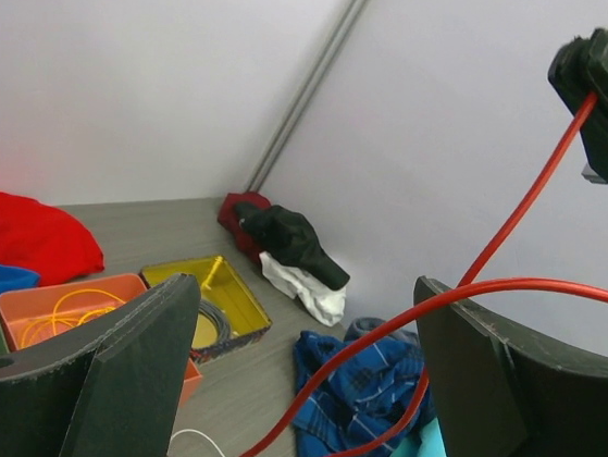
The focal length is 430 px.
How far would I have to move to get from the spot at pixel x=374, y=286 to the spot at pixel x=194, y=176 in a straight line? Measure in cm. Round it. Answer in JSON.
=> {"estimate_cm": 46}
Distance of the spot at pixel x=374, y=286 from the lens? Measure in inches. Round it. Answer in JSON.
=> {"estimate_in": 36}
